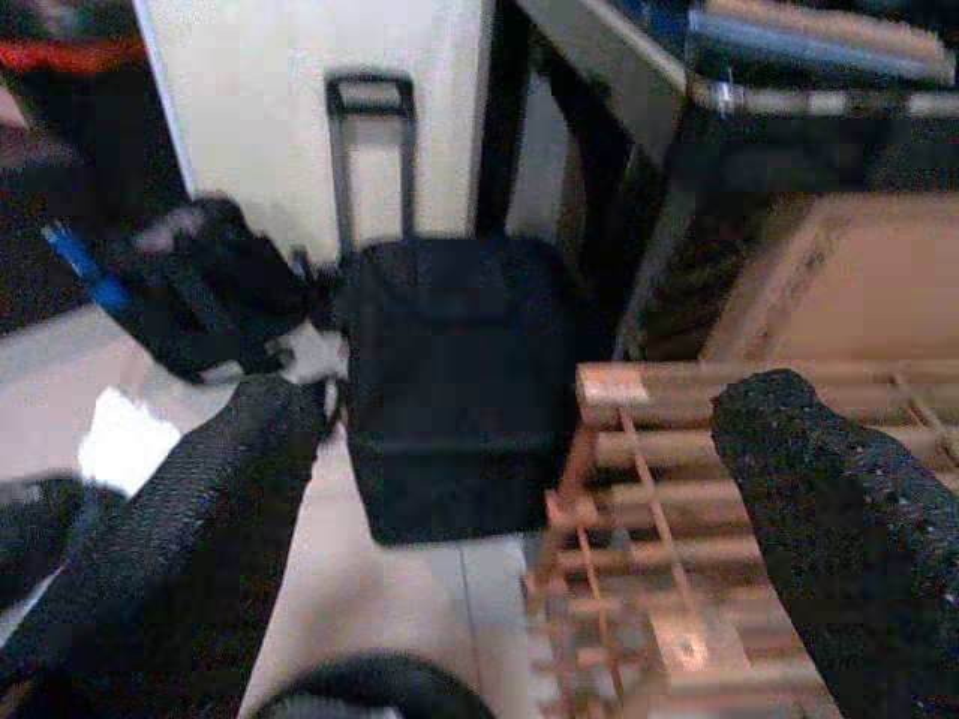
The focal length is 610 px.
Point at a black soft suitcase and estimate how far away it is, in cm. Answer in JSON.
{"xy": [471, 330], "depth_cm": 82.3}
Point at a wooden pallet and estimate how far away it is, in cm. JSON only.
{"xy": [631, 557], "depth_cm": 35.7}
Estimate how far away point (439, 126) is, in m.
1.00
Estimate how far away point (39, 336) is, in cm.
100.8
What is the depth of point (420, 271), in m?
0.90
